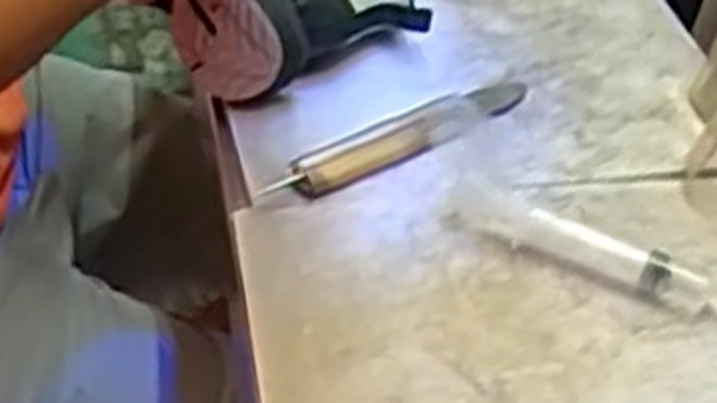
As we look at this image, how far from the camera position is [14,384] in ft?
2.503

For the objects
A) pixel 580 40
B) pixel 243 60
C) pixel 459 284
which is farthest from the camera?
pixel 580 40

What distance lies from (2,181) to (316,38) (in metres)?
0.232

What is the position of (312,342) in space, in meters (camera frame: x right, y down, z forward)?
(-0.022, 0.068, 0.606)

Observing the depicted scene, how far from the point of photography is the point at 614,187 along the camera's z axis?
717mm

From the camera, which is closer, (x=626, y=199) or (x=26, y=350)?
(x=626, y=199)

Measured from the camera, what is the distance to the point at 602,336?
622 mm

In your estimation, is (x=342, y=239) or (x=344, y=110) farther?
(x=344, y=110)

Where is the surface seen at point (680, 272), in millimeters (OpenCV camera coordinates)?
(161, 36, 641)

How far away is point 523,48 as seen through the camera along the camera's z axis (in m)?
0.821

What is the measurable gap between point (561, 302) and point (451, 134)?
0.450 feet

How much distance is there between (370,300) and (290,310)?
0.041m

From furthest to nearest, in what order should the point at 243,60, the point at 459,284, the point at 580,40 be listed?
the point at 580,40
the point at 243,60
the point at 459,284

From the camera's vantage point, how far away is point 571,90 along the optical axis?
0.791 meters

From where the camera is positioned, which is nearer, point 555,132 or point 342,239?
point 342,239

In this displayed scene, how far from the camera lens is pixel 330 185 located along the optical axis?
69.8cm

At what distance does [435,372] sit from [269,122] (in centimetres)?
21.2

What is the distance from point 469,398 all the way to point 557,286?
0.088m

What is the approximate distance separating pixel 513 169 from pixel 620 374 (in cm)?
14.6

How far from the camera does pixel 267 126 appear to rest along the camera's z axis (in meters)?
0.739

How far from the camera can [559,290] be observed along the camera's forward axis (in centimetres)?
64.1

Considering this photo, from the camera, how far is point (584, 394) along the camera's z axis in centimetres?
59.7

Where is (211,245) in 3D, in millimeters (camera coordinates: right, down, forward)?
(-121, 36, 1026)
